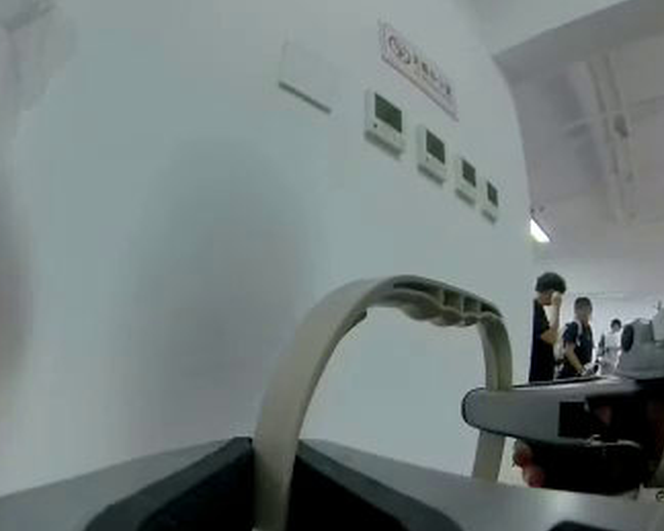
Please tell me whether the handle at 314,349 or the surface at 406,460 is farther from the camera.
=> the surface at 406,460
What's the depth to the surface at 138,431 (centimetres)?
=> around 22.2cm
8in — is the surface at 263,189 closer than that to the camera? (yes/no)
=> no
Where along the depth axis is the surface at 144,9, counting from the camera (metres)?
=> around 0.256m
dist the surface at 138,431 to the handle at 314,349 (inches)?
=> around 9.5in
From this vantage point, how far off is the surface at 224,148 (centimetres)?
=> around 31.1cm
